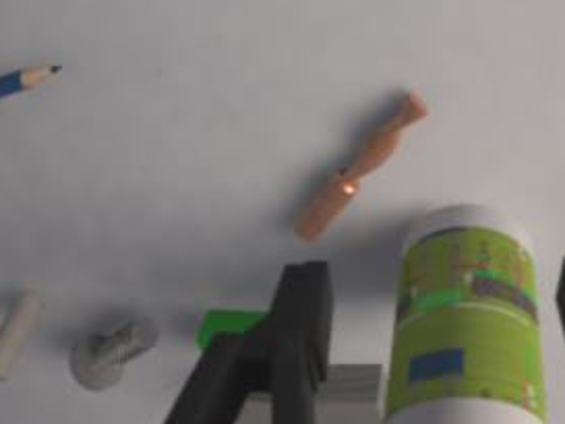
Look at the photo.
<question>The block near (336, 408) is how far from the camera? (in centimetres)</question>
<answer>about 34.8 centimetres</answer>
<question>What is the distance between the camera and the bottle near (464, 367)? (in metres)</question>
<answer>about 0.198 metres</answer>
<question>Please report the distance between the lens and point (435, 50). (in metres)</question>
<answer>about 0.218 metres</answer>
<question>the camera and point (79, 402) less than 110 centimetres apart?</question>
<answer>yes</answer>
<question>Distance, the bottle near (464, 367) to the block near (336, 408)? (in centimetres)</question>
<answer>about 16.6 centimetres</answer>
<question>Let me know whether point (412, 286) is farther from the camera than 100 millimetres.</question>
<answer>yes</answer>
